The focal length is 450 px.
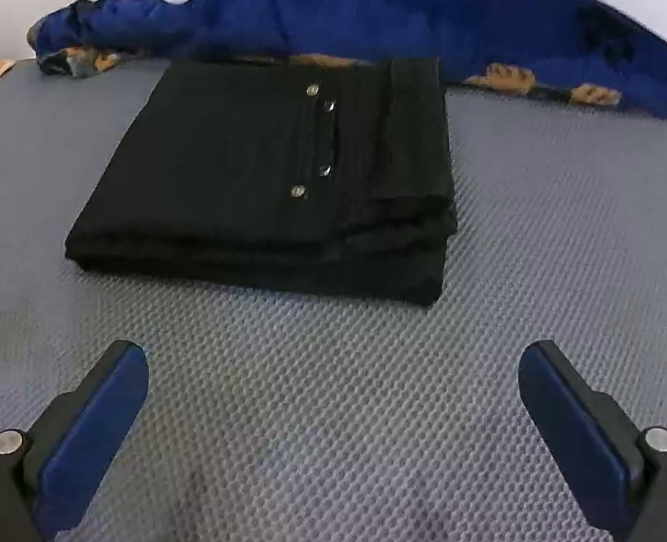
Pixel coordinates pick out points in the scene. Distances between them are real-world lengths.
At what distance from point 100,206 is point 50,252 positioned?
0.063m

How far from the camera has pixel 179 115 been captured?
0.340m

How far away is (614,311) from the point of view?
25.6 cm

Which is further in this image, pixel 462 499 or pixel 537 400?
pixel 462 499

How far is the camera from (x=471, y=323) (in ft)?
0.849

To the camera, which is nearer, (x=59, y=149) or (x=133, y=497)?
(x=133, y=497)

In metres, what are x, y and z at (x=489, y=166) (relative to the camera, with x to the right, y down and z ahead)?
(0.126, -0.082, 0.343)

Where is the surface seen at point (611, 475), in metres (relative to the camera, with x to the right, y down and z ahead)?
(0.051, 0.040, 0.066)

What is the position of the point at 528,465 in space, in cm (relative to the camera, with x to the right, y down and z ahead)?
(10.0, 10.4, 20.4)

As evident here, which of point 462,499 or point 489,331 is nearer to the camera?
point 462,499

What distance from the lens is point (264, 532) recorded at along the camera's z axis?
192mm

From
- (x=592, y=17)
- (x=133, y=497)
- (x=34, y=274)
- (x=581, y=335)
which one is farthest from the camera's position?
(x=592, y=17)

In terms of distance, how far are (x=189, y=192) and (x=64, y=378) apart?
149 mm

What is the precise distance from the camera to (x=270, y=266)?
0.882ft

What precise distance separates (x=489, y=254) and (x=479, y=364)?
0.267ft

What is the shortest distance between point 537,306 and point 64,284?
0.316 meters

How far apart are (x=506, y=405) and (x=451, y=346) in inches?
1.84

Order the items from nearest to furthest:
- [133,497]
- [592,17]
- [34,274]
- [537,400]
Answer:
[537,400] < [133,497] < [34,274] < [592,17]

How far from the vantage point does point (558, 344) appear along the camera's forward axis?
246mm

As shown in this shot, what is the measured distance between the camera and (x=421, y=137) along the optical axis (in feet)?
0.924

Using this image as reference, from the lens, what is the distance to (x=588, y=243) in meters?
0.291

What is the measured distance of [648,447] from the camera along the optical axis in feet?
0.216

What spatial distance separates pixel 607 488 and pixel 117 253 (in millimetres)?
285
